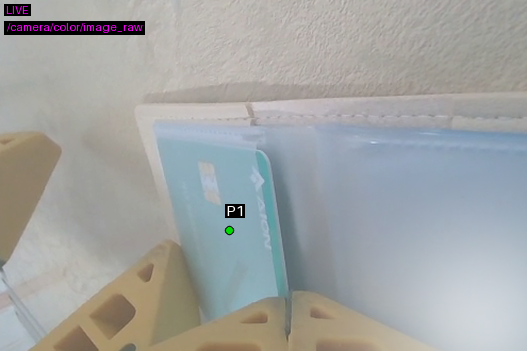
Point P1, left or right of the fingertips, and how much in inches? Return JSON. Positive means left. {"left_in": 0.6}
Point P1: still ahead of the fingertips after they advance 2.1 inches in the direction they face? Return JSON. {"result": false}
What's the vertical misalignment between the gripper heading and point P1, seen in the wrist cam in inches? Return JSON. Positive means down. {"down_in": -0.3}
